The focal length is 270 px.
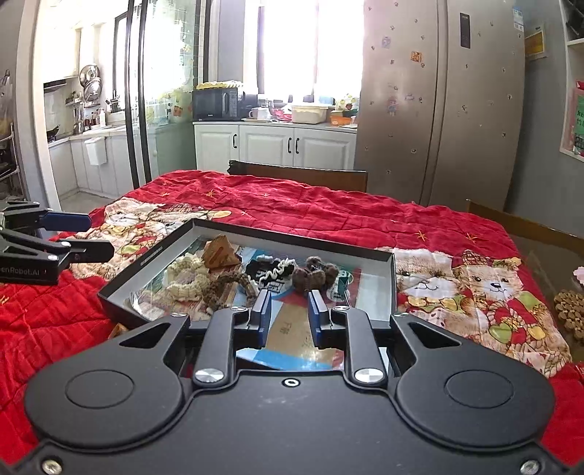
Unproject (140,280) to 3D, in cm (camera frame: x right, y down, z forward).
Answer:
(-20.3, 6.9, 32.5)

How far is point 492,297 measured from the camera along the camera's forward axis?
31.3 centimetres

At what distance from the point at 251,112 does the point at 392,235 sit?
188.7 cm

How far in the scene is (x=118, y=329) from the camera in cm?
21.2

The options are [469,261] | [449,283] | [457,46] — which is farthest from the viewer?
[457,46]

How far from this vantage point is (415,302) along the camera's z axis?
12.65 inches

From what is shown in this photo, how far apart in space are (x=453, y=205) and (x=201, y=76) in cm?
231.2

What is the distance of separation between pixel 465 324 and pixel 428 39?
137.3 cm

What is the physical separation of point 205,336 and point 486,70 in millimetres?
1583

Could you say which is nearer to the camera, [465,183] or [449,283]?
[449,283]

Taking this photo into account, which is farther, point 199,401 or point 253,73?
point 253,73

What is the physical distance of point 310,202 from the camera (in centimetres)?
60.5

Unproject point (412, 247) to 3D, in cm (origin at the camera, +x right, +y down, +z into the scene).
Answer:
(21.3, 3.1, 43.8)

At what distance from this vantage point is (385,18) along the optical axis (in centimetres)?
100.9

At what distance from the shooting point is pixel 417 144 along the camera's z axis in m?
1.258

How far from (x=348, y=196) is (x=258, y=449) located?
0.630 metres

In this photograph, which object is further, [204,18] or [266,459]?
[204,18]

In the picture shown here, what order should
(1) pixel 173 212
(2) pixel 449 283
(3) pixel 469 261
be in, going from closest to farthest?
1. (2) pixel 449 283
2. (3) pixel 469 261
3. (1) pixel 173 212

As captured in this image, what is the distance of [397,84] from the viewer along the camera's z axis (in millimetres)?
1162

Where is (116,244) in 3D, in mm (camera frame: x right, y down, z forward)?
(-317, 28, 423)

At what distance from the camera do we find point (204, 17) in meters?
1.852

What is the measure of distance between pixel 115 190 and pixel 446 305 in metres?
3.133

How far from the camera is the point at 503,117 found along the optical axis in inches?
39.44
